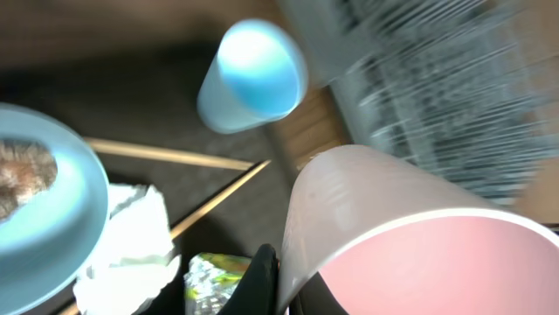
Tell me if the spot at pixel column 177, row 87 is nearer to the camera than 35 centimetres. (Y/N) Y.
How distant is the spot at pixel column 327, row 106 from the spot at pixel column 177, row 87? The estimated distance from the spot at pixel column 327, row 106 to the spot at pixel column 177, row 87 is 19.1 centimetres.
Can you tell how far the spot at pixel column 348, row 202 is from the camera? The distance between the camera and the spot at pixel column 348, row 202 comes out to 8.3 centimetres.
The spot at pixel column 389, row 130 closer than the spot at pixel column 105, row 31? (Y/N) N.
